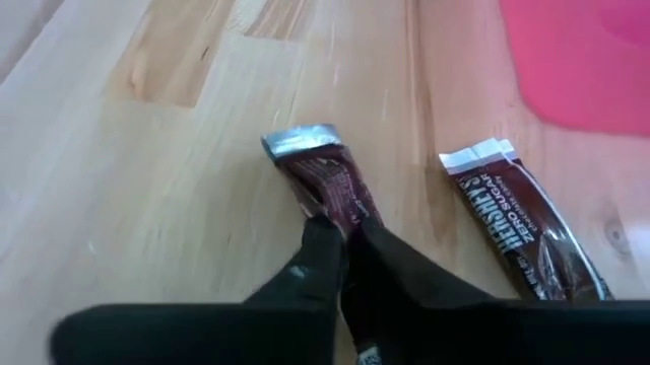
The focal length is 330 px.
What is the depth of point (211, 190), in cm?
12.5
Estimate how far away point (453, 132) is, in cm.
14.2
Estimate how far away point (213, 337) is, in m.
0.036
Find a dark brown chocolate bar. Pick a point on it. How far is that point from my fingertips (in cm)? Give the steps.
Where the fingertips would meet: pixel (355, 237), depth ≈ 10.9 cm
Dark brown chocolate bar: pixel (549, 267), depth ≈ 10.5 cm
Ahead = object depth - fingertip depth = 10.5 - 10.9 = -0.4 cm
Right of the fingertips ≈ 6.2 cm
Down from the fingertips ≈ 0.9 cm
Total distance = √(ahead² + right² + down²) = √((-0.4)² + 6.2² + 0.9²) = 6.3 cm
